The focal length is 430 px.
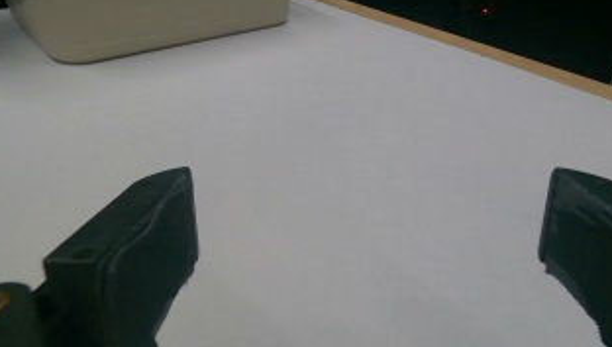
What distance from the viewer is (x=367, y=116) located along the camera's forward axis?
12.40 inches

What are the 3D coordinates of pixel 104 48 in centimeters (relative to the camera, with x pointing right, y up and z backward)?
(-17.0, 10.7, -36.7)

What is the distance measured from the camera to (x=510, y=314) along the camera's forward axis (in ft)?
0.584

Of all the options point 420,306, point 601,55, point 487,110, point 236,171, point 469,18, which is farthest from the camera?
point 469,18

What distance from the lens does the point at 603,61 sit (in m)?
1.535

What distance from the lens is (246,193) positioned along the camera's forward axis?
238mm

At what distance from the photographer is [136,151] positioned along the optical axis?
0.265m

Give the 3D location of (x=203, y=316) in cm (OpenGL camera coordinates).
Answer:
(-4.1, -5.7, -17.4)

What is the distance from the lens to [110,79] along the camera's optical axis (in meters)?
0.345

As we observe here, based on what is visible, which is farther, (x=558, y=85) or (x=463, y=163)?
(x=558, y=85)

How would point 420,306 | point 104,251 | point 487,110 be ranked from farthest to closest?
point 487,110
point 420,306
point 104,251

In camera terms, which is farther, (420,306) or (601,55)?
(601,55)

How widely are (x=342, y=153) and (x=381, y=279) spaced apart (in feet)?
0.334

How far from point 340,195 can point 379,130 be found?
8.2 centimetres

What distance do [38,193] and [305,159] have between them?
0.476 ft

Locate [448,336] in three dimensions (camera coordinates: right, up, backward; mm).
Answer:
(57, -65, -169)

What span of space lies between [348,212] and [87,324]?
17.1 centimetres

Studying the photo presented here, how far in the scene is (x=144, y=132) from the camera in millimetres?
283

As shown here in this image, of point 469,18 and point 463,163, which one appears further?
point 469,18

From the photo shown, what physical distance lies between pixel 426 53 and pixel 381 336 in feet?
1.099

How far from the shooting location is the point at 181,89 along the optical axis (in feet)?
1.103

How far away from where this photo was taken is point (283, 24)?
0.483 m

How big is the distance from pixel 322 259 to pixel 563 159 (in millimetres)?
191
